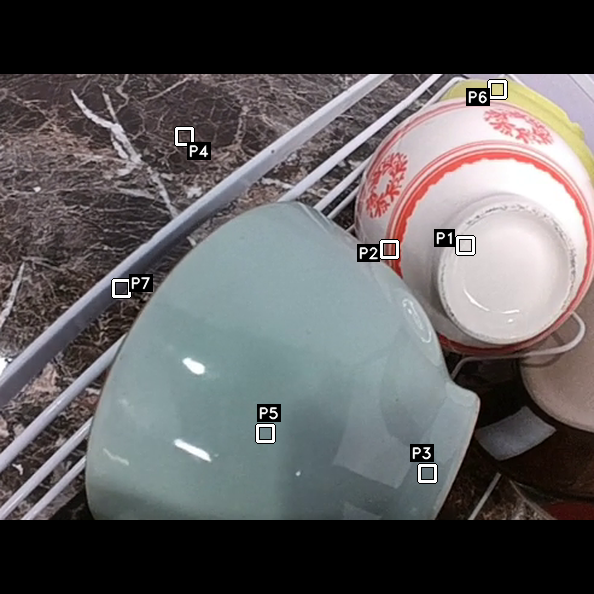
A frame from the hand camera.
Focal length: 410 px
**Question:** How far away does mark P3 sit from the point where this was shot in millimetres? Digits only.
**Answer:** 71

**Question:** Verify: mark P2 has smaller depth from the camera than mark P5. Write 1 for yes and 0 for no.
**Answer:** 0

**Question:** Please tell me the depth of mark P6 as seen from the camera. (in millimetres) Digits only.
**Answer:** 167

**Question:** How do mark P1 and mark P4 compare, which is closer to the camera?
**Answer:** mark P1

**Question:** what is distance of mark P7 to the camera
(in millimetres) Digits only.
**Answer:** 189

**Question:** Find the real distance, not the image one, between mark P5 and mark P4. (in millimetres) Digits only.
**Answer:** 211

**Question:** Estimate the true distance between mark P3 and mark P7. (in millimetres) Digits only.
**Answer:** 166

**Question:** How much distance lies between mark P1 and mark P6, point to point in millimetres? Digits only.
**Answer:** 106

